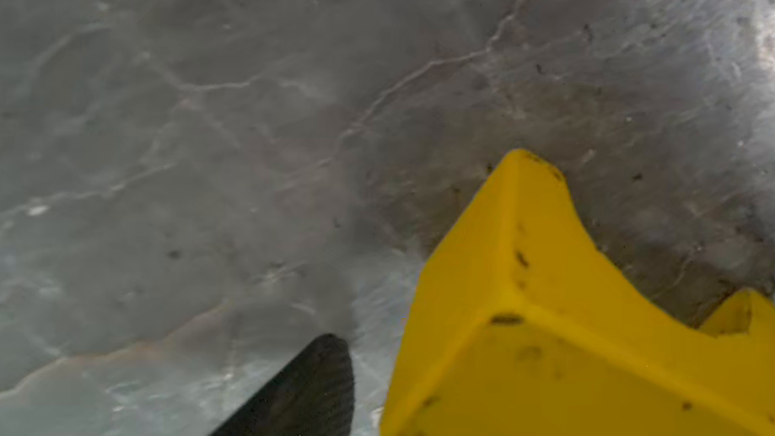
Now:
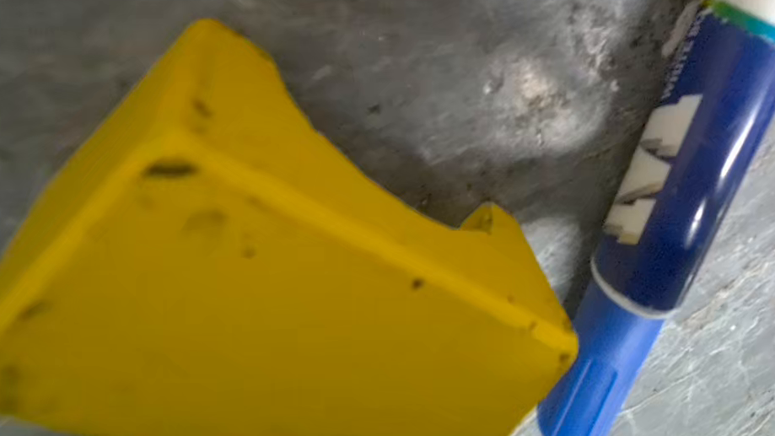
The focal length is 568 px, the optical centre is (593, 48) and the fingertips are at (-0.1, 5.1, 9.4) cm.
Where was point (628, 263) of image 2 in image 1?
out of view
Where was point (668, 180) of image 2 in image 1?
out of view
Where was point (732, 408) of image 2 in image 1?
out of view
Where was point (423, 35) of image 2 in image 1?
[665, 108]
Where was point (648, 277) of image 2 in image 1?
out of view
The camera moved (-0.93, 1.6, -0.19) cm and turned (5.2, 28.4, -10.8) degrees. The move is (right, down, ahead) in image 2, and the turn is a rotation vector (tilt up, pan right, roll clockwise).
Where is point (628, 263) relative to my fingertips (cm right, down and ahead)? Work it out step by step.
Same point in image 1: out of view, so can't triangulate
Depth ≈ 9.8 cm
Right of the camera ≈ 0.6 cm
Down from the camera ≈ 3.5 cm
From the fingertips = (right, down, depth) − fingertips = (0.6, 3.5, 9.8) − (-0.1, 5.1, 9.4) = (0.7, -1.6, 0.4) cm
Between the fingers? maybe
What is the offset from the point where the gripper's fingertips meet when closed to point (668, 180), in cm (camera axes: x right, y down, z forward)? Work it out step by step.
Same point in image 1: out of view, so can't triangulate
Depth ≈ 9.5 cm
Right of the camera ≈ 1.2 cm
Down from the camera ≈ 2.0 cm
From the fingertips = (right, down, depth) − fingertips = (1.2, 2.0, 9.5) − (-0.1, 5.1, 9.4) = (1.3, -3.1, 0.1) cm
Between the fingers? no
